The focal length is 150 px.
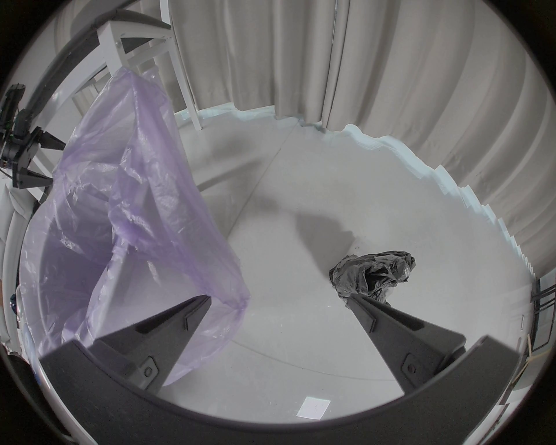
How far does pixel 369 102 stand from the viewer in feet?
1.207

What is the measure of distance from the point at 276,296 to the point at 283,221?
15.5 cm

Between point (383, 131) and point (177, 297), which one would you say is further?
point (383, 131)

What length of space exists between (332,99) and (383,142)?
29.3cm

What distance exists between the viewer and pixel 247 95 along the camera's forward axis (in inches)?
19.60

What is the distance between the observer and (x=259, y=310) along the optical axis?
24.7 cm

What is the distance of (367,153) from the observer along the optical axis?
0.450 metres

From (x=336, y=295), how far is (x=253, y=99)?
73.7 cm

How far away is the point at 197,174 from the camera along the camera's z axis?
16.00 inches

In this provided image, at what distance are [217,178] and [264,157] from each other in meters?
0.151

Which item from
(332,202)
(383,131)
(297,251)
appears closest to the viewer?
(297,251)

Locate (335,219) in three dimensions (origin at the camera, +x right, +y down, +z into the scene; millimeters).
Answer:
(131, -9, 330)

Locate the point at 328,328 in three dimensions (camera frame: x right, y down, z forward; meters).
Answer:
(0.091, 0.190, 0.228)

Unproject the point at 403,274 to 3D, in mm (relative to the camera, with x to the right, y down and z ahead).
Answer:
(126, 52, 119)

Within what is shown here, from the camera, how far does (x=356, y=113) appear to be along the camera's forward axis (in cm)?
43.0

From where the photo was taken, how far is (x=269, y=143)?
466 millimetres

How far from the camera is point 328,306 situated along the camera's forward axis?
0.810ft

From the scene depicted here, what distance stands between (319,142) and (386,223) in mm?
341

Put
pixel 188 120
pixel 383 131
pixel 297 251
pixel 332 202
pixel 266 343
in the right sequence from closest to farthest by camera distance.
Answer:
pixel 266 343, pixel 297 251, pixel 332 202, pixel 383 131, pixel 188 120

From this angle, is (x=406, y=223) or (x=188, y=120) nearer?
(x=406, y=223)

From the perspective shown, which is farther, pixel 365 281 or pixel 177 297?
pixel 177 297

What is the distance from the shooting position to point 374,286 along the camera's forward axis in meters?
0.111

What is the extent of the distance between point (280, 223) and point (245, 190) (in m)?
0.129
